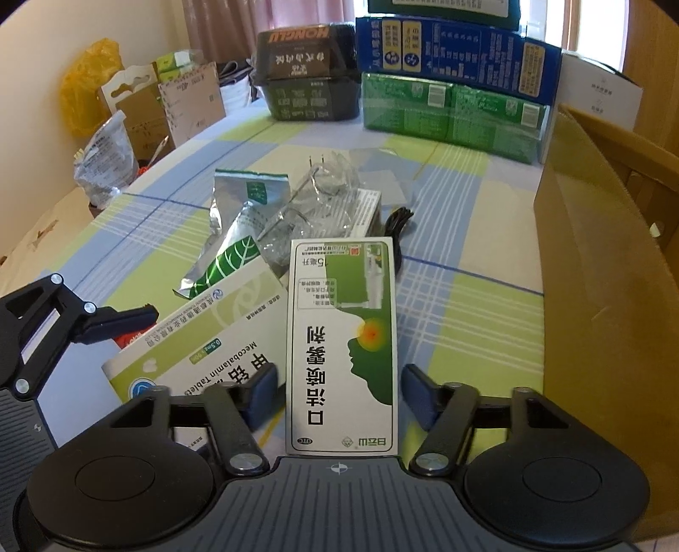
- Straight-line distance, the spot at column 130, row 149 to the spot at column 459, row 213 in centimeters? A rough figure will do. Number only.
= 113
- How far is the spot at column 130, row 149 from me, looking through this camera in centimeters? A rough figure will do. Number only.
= 87
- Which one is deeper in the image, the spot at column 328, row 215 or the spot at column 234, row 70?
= spot at column 234, row 70
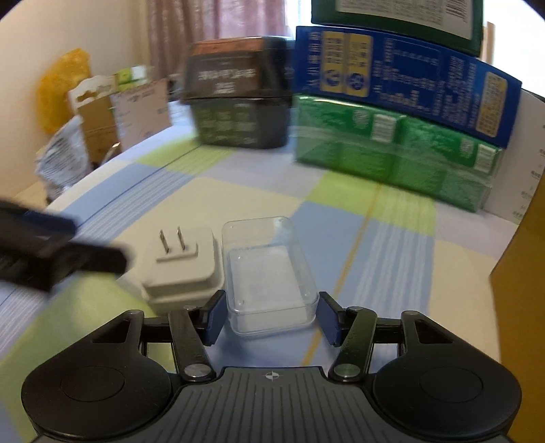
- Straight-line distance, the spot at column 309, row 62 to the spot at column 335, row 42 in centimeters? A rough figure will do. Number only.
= 4
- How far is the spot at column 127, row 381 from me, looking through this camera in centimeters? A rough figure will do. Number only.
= 5
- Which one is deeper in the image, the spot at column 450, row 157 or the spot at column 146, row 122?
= spot at column 146, row 122
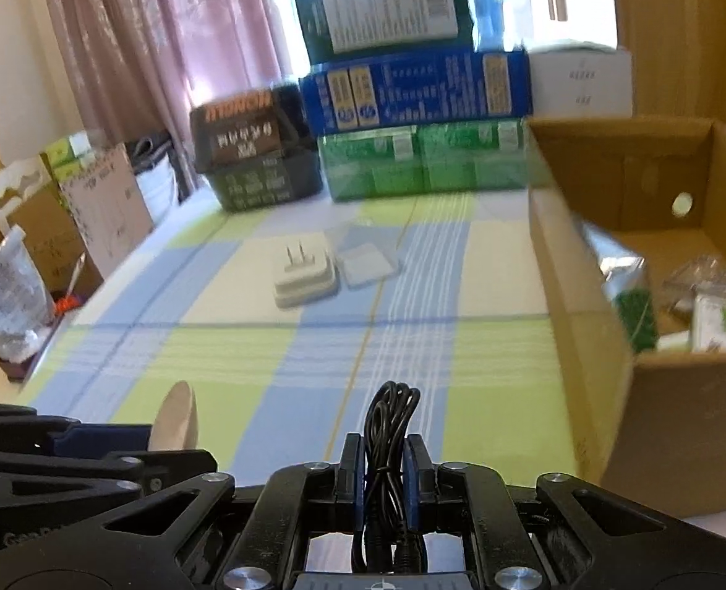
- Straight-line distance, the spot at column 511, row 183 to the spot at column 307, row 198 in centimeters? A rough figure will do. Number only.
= 28
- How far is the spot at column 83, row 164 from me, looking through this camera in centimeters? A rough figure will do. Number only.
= 125
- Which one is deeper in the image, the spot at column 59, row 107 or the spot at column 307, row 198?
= spot at column 59, row 107
